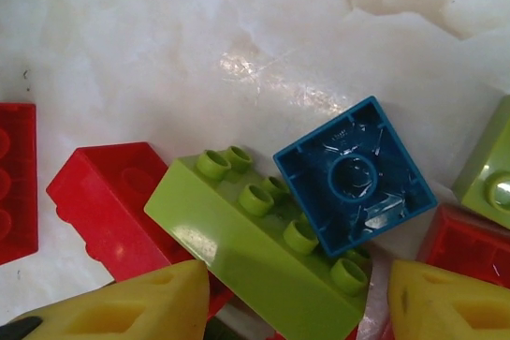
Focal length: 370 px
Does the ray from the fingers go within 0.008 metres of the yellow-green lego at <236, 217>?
no
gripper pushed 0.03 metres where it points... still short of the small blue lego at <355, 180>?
no
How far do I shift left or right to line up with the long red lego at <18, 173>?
left: 0.114 metres
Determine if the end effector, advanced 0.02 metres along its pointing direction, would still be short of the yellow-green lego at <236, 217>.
no
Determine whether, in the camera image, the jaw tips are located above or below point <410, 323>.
above
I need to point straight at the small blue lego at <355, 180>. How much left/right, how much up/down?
right: 0.015 metres, then up: 0.019 metres
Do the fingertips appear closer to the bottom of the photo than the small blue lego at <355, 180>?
yes
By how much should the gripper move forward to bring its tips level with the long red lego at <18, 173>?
about 0.059 metres
